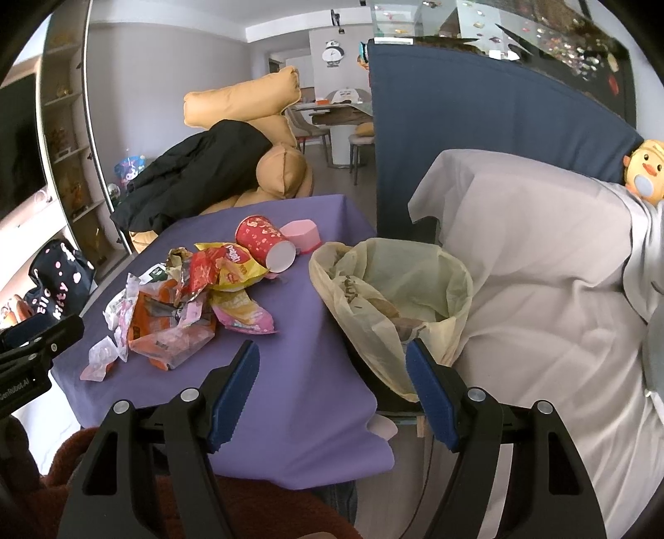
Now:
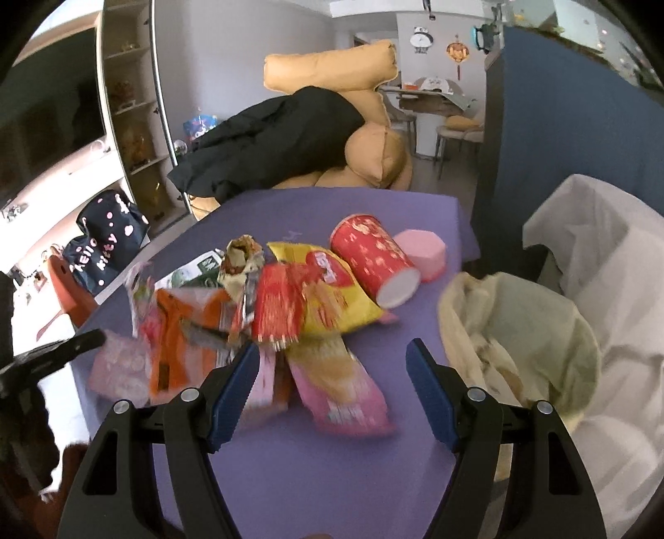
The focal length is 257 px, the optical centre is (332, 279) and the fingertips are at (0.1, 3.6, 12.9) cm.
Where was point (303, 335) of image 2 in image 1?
[219, 289]
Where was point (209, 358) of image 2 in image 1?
[164, 322]
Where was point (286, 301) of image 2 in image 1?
[205, 267]
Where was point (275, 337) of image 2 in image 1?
[200, 287]
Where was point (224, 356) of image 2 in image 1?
[173, 316]
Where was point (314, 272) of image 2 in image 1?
[222, 252]
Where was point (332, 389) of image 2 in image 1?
[241, 319]
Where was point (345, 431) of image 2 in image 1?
[247, 335]
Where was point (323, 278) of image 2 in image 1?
[231, 259]
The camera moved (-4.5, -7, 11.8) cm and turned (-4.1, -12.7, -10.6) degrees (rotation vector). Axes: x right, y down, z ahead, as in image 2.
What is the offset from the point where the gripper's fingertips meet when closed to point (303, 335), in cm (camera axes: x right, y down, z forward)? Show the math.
Match in image 1: (219, 289)
Lens distortion: small
Corrected for the turn = (219, 289) rotated by (4.1, 12.7, 10.6) degrees = (283, 256)
Disparity in y = 256 - 335 = -79 px
Pixels from centre = 256 - 279 = -23 px
Depth = (focal length · move down - pixels from centre · move ahead) / disparity = (257 · (-7) - (-23) · 11.8) / (-79) = (-1799 - (-271.4)) / (-79) = -1527.6 / (-79) = 19.3 cm
Right of the camera = (x - centre x) · depth / focal length = (303 - 332) · 19.3 / 257 = -2.2 cm
Down from the camera = (y - centre y) · depth / focal length = (335 - 279) · 19.3 / 257 = 4.2 cm
Offset = (right, down, depth) - fingertips = (-2.2, 4.2, 19.3) - (0.1, 3.6, 12.9) = (-2.3, 0.6, 6.4) cm
Would the fingertips close on that exact spot? no
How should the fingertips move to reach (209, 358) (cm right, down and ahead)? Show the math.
Match in image 1: (164, 322)
Lens distortion: too large to triangulate
Depth ≈ 20.2 cm
Right of the camera ≈ -10.8 cm
Down from the camera ≈ 7.0 cm
Offset = (right, down, depth) - fingertips = (-10.8, 7.0, 20.2) - (0.1, 3.6, 12.9) = (-10.9, 3.4, 7.3) cm
Would the fingertips close on that exact spot? no
